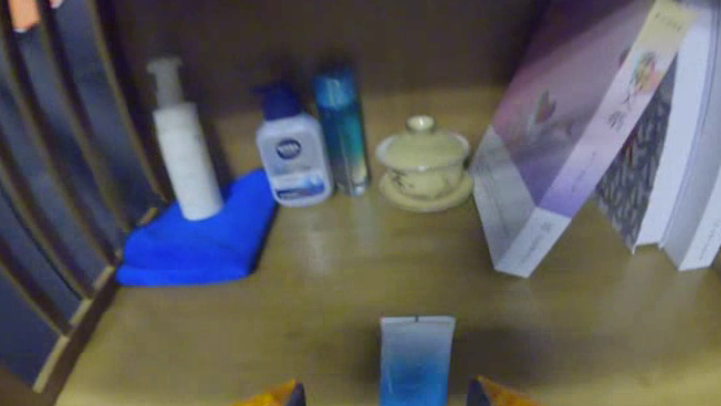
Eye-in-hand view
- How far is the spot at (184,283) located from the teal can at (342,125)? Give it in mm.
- Around 214 mm.
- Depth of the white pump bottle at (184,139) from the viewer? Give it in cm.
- Estimated at 36.8 cm.
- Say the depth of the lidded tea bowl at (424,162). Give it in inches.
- Close to 13.4 in.
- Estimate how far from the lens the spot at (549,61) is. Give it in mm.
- Depth: 284 mm.
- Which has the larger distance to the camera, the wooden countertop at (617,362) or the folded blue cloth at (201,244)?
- The folded blue cloth is farther.
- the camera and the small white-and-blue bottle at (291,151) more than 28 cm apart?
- Yep
